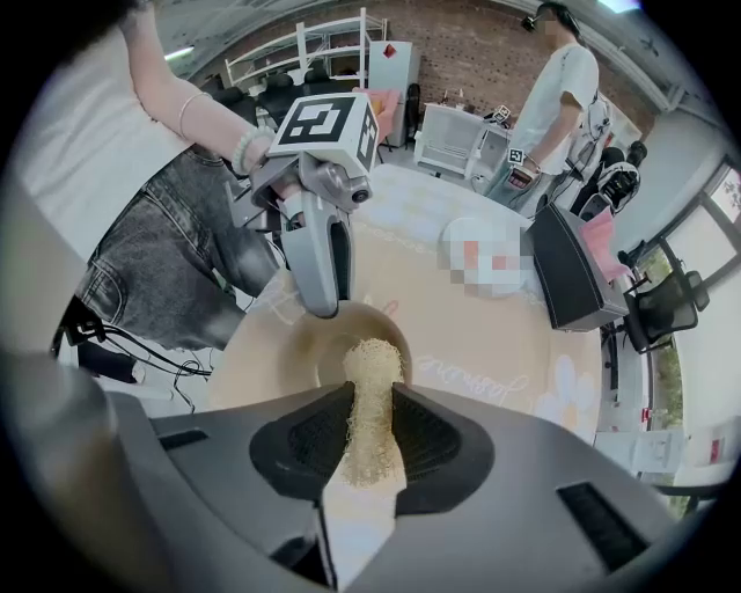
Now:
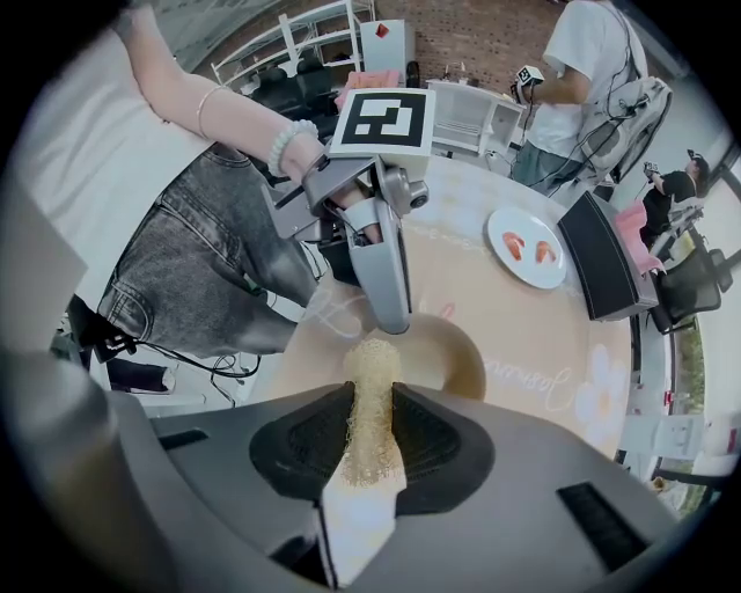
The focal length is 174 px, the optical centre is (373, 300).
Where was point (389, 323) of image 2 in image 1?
[316, 306]
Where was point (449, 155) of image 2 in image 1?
[437, 176]
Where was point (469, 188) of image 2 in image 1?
[434, 199]
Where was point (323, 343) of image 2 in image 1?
[269, 331]
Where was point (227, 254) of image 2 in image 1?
[198, 243]
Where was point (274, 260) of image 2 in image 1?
[242, 255]
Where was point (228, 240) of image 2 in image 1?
[200, 230]
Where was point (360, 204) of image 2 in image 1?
[295, 195]
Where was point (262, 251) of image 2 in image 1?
[230, 245]
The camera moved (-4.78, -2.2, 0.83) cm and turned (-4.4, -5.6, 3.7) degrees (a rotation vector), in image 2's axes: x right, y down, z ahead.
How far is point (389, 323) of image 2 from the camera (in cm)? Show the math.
Match in image 1: (316, 306)
Lens distortion: small
Corrected for the turn = (316, 306) rotated by (4.4, 5.6, -3.7) degrees = (334, 296)
Shift in x = 334 - 389 = -55 px
Pixels from centre = 334 - 373 = -39 px
Depth = (focal length × move right - pixels from centre × move ahead) / shift = (174 × (-4.78) - (-39) × 0.83) / (-55) = (-831.72 - (-32.37)) / (-55) = -799.35 / (-55) = 14.5 cm
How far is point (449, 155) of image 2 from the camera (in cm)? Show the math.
Match in image 1: (437, 176)
Lens distortion: too large to triangulate
Depth by eye ≈ 151.0 cm
